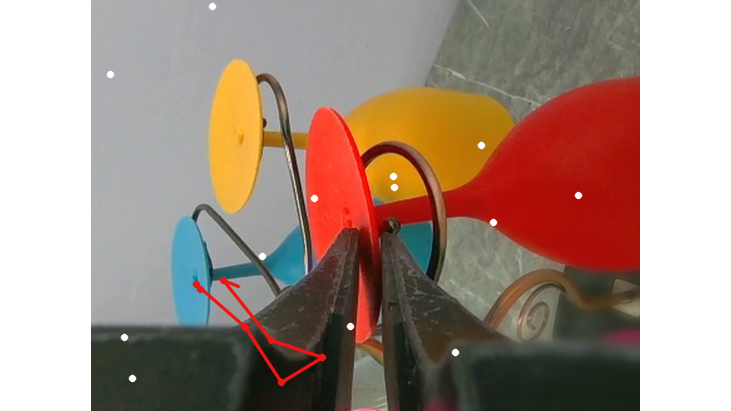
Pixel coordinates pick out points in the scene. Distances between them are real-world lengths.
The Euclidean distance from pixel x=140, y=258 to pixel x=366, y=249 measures 52.8 cm.
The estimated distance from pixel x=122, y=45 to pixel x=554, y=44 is 41.1 cm.
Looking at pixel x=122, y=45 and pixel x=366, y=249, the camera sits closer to pixel x=366, y=249.
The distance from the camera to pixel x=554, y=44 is 47.6 cm.
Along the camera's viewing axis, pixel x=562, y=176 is 16.1 cm out.
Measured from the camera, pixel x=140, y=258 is 58.9 cm away.
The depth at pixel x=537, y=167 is 16.6 cm.
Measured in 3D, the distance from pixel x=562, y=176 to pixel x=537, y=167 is 0.9 cm.
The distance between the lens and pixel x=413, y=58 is 60.5 cm.
